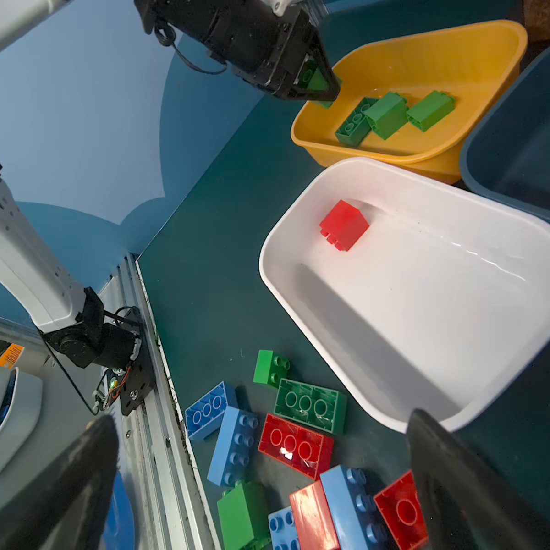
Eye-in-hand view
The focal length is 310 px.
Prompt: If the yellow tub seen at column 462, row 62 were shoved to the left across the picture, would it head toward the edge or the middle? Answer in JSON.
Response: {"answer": "the middle"}

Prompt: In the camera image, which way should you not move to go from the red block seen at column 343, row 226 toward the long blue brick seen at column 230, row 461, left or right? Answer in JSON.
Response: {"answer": "right"}

